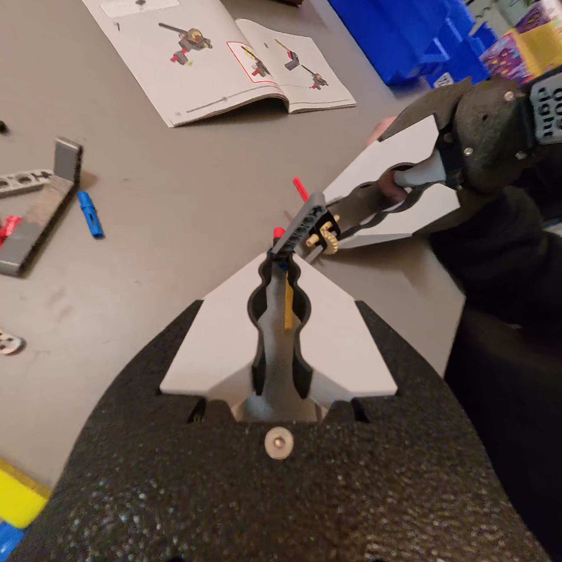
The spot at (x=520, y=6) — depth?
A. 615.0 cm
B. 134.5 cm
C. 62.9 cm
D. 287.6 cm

D.

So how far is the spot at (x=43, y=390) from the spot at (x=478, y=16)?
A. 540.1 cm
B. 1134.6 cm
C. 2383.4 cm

A.

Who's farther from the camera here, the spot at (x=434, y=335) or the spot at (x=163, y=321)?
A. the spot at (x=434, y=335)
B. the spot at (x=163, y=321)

A.

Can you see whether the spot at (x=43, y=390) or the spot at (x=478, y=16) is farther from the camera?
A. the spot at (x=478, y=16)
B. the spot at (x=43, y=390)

A.

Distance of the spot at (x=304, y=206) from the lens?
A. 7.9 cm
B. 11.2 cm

B.

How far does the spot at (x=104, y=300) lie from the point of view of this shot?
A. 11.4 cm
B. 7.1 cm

A.

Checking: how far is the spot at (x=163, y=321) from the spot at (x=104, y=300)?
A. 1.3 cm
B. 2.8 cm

B.

